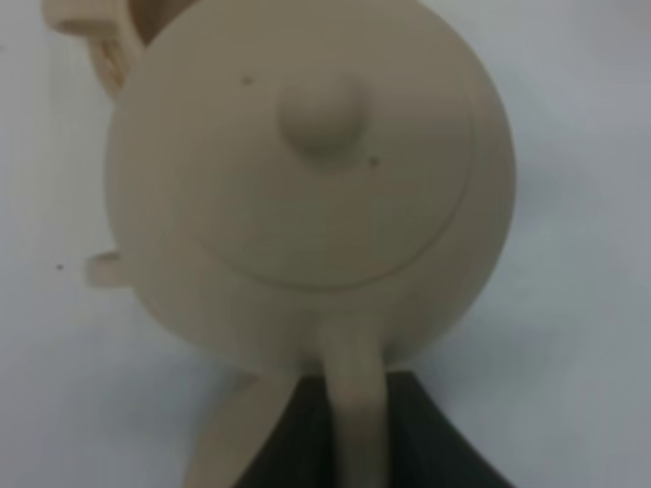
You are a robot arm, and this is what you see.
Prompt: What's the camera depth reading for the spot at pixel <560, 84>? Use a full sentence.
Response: Along the camera's viewing axis, the spot at pixel <560, 84> is 29.1 cm out.

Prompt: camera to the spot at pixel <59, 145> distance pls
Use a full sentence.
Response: The picture puts the spot at pixel <59, 145> at a depth of 20.0 cm.

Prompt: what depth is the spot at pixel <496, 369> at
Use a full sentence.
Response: From the lens, the spot at pixel <496, 369> is about 27.8 cm away.

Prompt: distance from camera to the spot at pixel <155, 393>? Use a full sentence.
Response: The picture puts the spot at pixel <155, 393> at a depth of 22.0 cm.

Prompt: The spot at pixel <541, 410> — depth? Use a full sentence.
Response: The camera sees the spot at pixel <541, 410> at a depth of 29.0 cm.

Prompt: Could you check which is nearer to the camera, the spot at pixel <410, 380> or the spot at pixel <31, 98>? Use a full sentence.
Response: Between the spot at pixel <31, 98> and the spot at pixel <410, 380>, the nearer to the camera turns out to be the spot at pixel <410, 380>.

